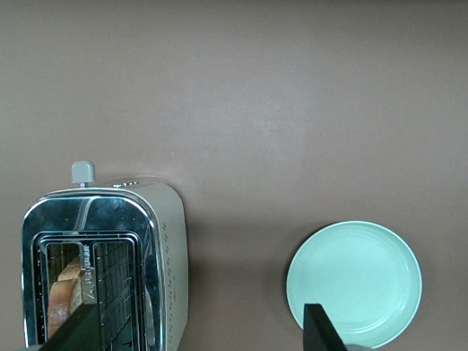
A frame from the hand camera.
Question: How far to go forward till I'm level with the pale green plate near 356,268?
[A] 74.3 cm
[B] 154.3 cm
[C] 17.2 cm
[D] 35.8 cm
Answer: D

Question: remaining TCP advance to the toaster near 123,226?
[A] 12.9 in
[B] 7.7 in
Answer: B

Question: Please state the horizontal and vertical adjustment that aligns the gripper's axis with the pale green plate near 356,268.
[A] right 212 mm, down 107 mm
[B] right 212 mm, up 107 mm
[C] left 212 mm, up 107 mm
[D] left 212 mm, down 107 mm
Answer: A

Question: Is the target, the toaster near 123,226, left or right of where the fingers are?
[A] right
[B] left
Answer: B

